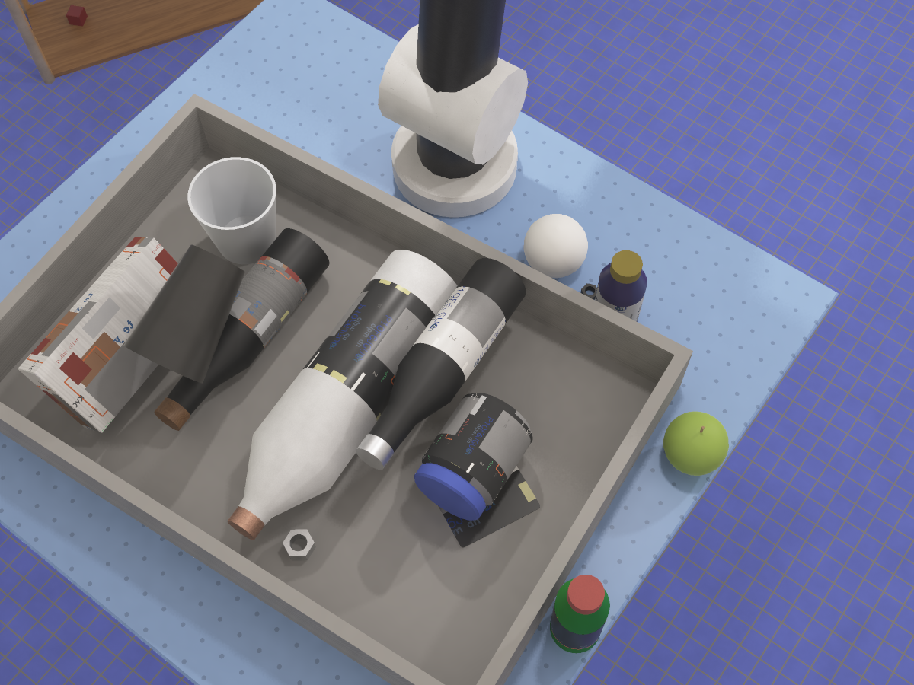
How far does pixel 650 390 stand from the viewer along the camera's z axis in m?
1.16

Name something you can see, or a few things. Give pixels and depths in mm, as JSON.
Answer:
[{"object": "nut", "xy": [591, 288], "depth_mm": 1212}, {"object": "ball", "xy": [555, 245], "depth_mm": 1169}]

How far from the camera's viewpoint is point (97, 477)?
1.04 metres

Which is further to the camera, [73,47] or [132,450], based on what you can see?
[73,47]

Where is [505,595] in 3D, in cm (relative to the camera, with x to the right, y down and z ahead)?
(4.4, 23.3, 106.1)

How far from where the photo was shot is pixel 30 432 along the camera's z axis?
41.90 inches

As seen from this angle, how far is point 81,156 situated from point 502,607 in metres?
1.38

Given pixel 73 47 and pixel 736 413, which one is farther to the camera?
pixel 73 47

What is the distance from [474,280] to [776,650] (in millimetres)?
865

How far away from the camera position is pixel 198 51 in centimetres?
219.8

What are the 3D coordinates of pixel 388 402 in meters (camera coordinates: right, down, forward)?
(-0.063, 0.055, 1.064)

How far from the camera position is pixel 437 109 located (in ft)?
3.73

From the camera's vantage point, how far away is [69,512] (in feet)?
3.63

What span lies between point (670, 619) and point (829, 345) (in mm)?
540

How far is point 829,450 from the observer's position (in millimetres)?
1802

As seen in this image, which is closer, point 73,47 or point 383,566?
point 383,566

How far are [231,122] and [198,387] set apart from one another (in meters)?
0.30

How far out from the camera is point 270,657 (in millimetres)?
1040
